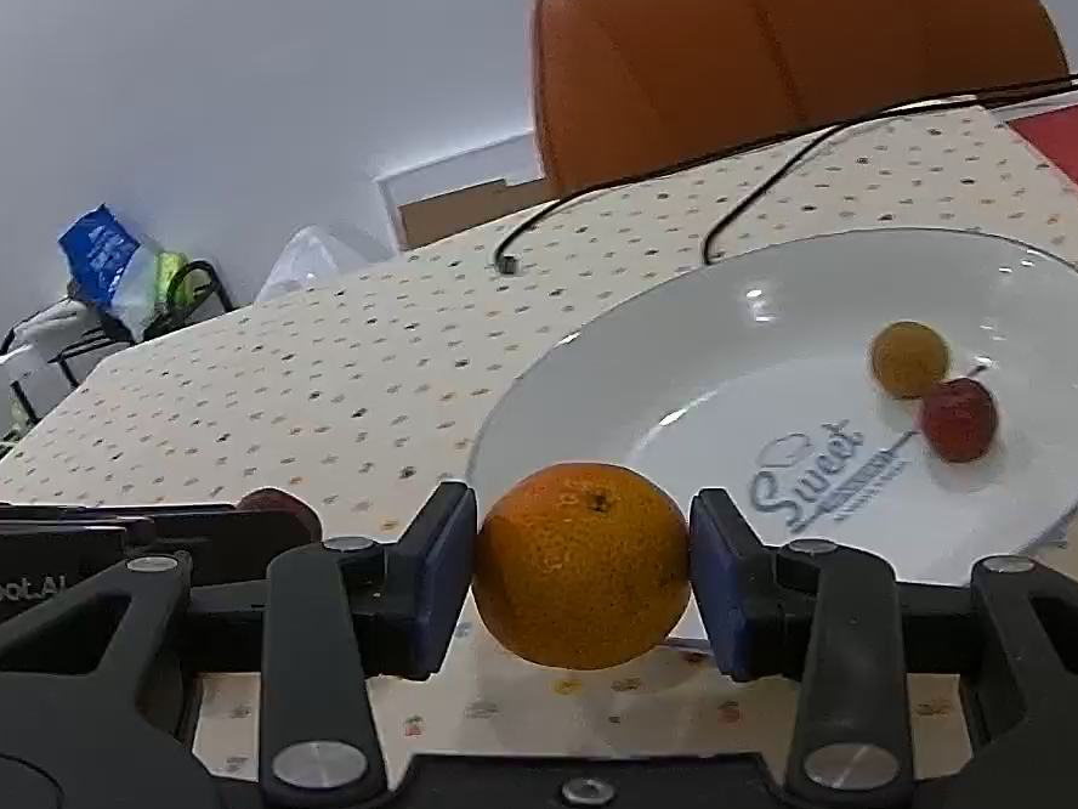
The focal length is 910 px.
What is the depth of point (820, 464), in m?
0.281
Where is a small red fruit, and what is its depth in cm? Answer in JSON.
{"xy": [957, 414], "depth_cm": 25.2}
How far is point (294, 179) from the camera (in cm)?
189.0
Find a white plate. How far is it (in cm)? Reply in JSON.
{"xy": [733, 375], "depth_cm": 33.7}
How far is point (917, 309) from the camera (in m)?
0.315
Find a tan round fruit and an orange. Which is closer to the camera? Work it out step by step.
Tan round fruit: pixel (909, 354), depth ≈ 28.5 cm
Orange: pixel (585, 550), depth ≈ 12.6 cm
Comparison: 12.6 < 28.5
Closer to the camera: orange
